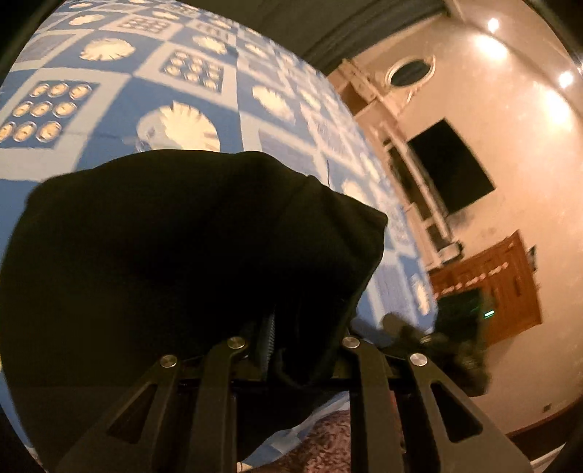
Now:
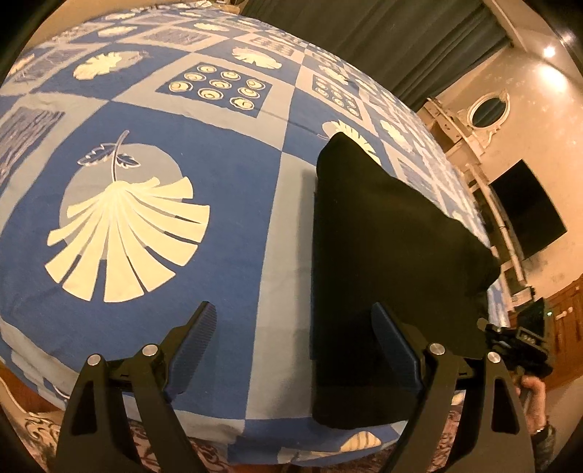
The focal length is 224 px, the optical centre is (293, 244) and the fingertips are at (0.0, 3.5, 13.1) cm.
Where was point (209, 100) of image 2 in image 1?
[20, 142]
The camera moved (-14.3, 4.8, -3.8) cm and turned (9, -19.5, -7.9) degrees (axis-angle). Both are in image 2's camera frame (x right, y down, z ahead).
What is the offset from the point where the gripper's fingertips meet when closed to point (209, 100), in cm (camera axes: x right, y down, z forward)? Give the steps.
Same point in image 1: (20, 142)
Lens distortion: too large to triangulate
Estimated depth ≈ 22.6 cm
Right of the camera ≈ -10.7 cm
Down from the camera ≈ -18.3 cm
Offset = (right, down, depth) − fingertips = (-10.7, -18.3, 22.6) − (0.0, 3.5, 13.1) = (-10.7, -21.8, 9.5) cm
Between the fingers? no
